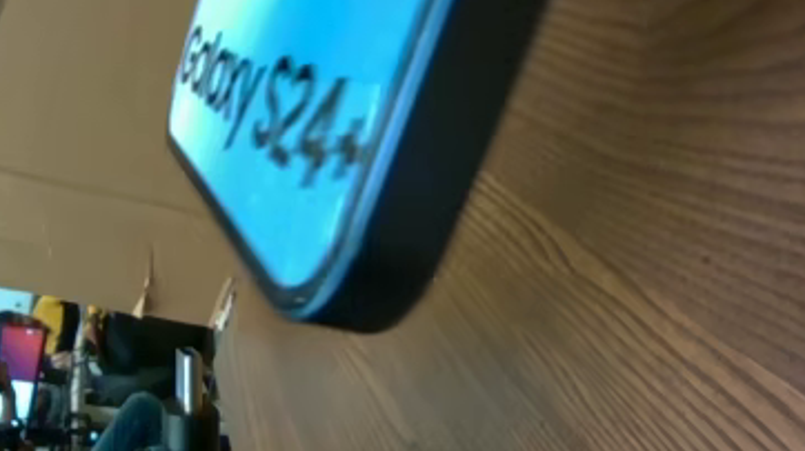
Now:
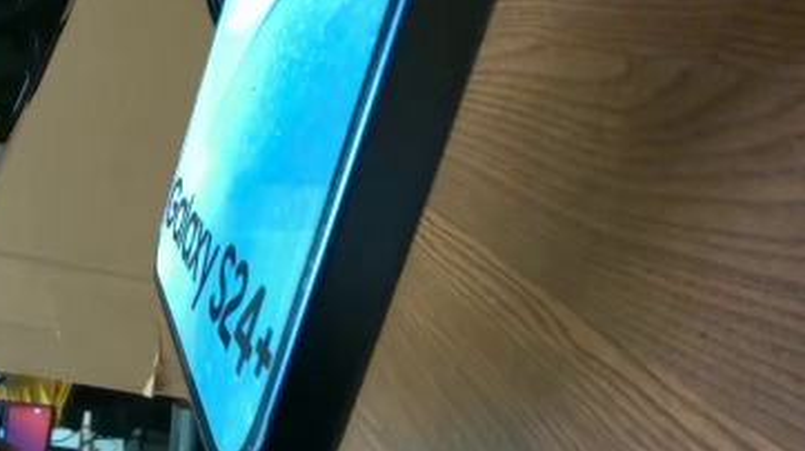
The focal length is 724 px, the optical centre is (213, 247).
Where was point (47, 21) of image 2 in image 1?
out of view
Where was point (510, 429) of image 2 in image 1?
[499, 355]
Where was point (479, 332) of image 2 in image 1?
[474, 257]
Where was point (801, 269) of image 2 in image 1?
out of view
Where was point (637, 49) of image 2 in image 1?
out of view
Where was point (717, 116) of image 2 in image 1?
[743, 32]
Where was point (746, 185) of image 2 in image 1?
[767, 105]
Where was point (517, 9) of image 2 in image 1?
out of view
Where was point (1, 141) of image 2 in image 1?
out of view
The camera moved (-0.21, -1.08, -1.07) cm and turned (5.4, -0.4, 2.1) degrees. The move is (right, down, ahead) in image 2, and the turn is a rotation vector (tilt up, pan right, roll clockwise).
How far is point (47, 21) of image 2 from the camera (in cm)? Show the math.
In image 1: out of view, so can't triangulate
Estimated depth ≈ 20.8 cm
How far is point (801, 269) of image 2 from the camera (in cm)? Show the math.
In image 1: out of view, so can't triangulate
Estimated depth ≈ 24.7 cm
